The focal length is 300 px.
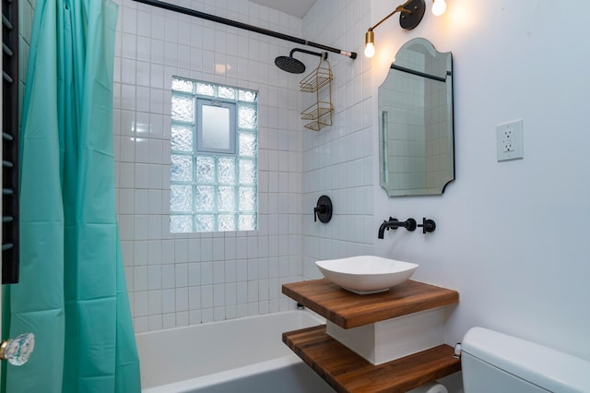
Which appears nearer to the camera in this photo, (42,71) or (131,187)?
(42,71)

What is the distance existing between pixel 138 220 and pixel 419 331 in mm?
1718

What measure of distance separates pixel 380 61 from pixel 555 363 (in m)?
1.45

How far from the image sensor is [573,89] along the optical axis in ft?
2.92

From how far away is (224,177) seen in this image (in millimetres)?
2244

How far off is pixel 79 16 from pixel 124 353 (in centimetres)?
139

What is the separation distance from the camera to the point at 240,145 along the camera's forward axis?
229cm

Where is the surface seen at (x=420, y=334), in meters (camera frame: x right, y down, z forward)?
(0.50, 0.55, 1.20)

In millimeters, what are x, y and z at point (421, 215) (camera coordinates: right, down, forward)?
(578, 86, 1382)

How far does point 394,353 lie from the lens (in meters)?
1.13

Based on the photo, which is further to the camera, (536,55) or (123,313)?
(123,313)

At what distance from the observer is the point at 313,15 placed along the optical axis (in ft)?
7.57

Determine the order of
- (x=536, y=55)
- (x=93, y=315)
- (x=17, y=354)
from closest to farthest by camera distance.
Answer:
(x=17, y=354), (x=536, y=55), (x=93, y=315)

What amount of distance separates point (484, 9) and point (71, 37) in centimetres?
161

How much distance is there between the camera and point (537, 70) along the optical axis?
0.98 m

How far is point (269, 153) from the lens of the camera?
2.34m

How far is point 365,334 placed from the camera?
1138mm

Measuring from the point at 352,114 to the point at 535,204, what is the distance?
1107 mm

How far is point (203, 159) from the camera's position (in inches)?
85.9

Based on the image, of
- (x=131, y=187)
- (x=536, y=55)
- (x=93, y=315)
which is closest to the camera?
(x=536, y=55)

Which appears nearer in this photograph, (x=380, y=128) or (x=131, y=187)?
(x=380, y=128)

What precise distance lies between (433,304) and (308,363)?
1.74 ft

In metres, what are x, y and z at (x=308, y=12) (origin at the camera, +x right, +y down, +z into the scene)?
(0.11, -1.45, 2.38)
